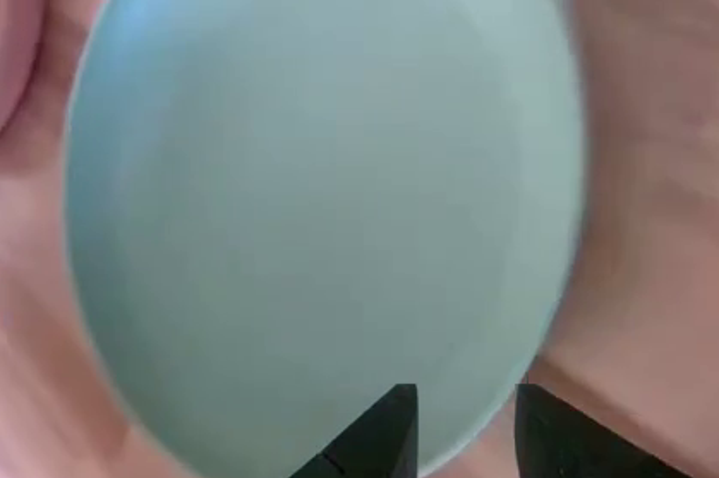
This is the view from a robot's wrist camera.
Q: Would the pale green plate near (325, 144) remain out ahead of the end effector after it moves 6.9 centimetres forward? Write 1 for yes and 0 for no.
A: 1
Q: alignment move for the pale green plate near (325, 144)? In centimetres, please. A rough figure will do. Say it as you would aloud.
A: Four centimetres left; four centimetres up.
